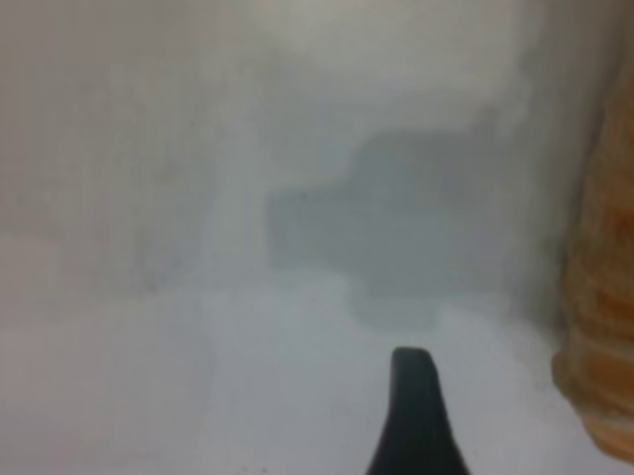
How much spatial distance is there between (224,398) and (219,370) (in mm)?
11

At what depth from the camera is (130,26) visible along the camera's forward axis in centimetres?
14.0

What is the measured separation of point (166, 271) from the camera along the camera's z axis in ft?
0.56

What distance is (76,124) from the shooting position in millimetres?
151

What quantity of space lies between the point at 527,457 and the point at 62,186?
161 millimetres

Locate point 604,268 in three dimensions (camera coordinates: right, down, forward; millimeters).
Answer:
(62, 6, 130)

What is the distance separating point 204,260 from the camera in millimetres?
167

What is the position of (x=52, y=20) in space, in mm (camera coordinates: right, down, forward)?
(-60, -51, 141)

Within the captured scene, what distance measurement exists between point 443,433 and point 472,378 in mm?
93

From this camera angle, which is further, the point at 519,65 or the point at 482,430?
the point at 482,430

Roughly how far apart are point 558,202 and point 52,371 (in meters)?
0.15

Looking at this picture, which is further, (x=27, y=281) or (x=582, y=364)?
(x=27, y=281)

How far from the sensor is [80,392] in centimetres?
19.1

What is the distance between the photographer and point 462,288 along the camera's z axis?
0.548ft

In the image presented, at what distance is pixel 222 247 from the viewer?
0.17m

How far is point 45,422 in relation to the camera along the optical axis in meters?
0.20

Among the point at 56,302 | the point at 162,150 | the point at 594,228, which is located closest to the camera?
the point at 594,228

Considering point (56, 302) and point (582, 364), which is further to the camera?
point (56, 302)

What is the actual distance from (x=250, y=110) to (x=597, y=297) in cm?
9.1

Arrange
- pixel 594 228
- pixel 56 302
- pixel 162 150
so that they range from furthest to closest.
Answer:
pixel 56 302
pixel 162 150
pixel 594 228

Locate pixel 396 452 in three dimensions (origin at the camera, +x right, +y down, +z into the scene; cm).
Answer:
(1.2, 3.0, 8.7)

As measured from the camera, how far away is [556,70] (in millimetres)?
140

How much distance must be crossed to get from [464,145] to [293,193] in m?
0.04
